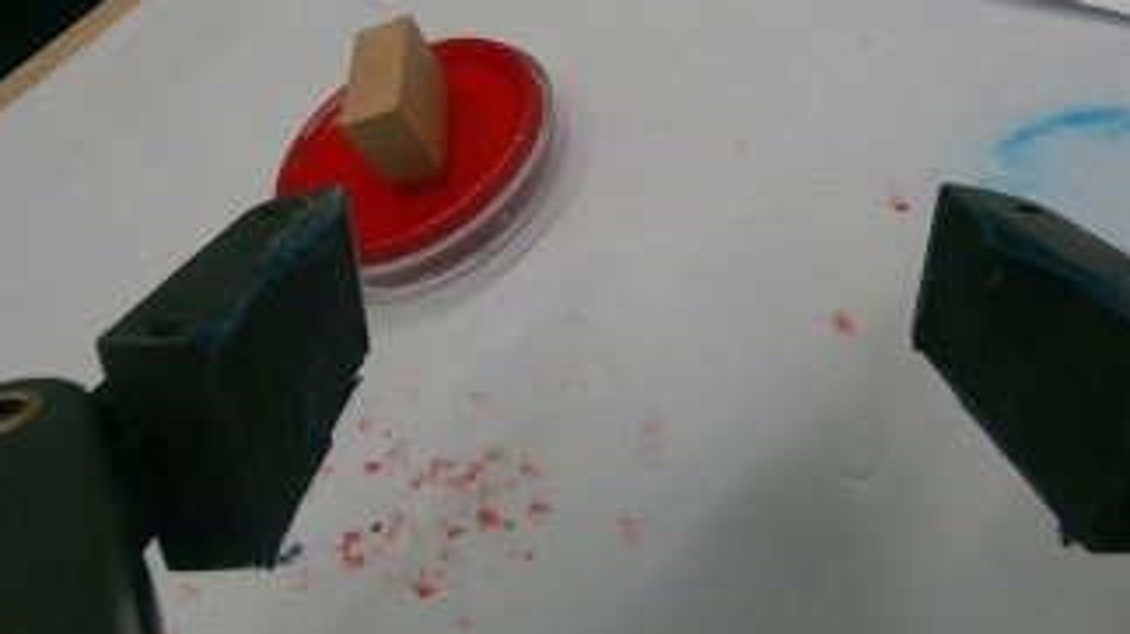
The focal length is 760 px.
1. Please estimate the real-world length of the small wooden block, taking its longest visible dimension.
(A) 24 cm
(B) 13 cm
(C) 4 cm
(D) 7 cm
(C)
